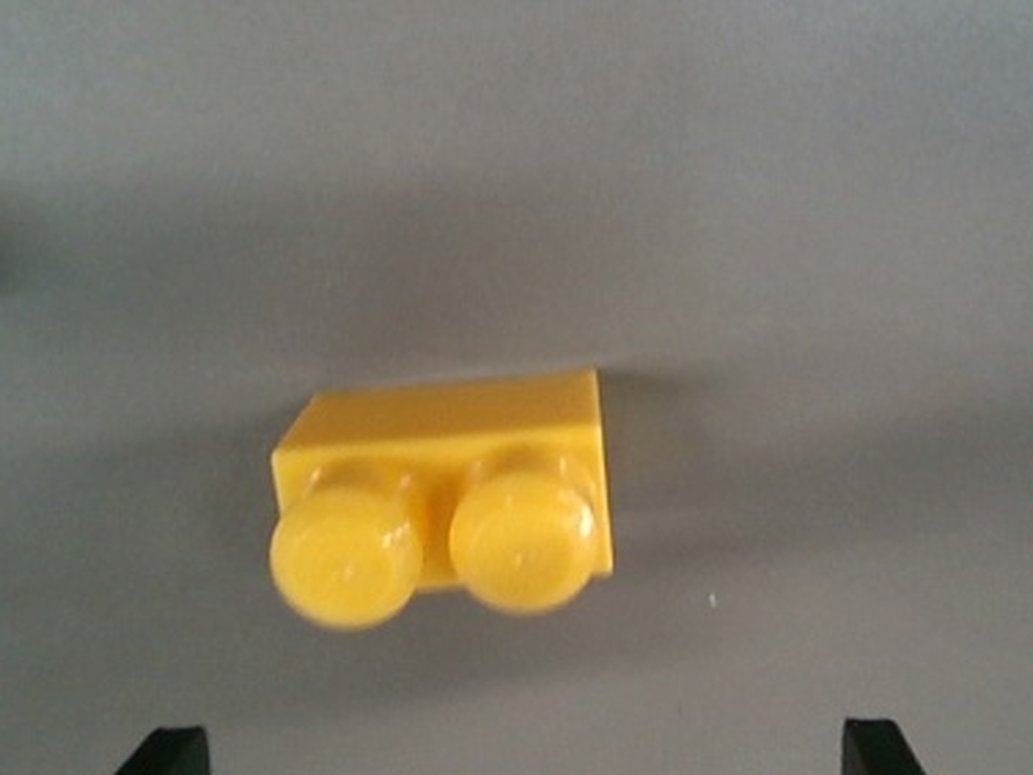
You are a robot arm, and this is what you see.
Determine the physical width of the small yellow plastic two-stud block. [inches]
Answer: Approx. 2.3 inches
